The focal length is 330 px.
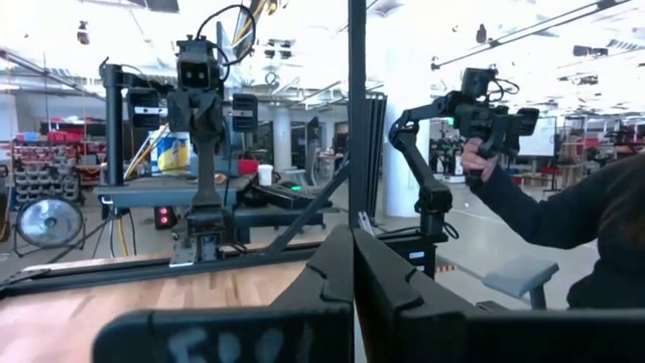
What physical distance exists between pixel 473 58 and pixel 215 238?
4.062 m

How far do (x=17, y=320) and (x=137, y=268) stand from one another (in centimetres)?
15.5

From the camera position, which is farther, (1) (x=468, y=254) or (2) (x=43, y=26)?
(2) (x=43, y=26)

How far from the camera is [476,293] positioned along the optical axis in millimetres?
1887

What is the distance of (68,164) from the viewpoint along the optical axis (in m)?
3.280

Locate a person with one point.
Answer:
[564, 213]

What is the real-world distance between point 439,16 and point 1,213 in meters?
4.537

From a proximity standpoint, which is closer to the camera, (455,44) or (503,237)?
(503,237)

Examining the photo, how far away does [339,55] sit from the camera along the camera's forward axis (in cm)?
383.8

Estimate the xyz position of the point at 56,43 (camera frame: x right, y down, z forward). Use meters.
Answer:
(-2.824, -1.480, 3.398)

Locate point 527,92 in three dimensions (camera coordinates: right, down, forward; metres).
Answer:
(2.523, -1.151, 4.037)

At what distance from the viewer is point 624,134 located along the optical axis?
401.0 centimetres

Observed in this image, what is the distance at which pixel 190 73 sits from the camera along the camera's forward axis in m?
0.465

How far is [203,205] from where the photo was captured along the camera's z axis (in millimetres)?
633

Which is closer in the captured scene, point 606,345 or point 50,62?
point 606,345

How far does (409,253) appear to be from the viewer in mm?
886

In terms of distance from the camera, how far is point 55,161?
325.8 centimetres
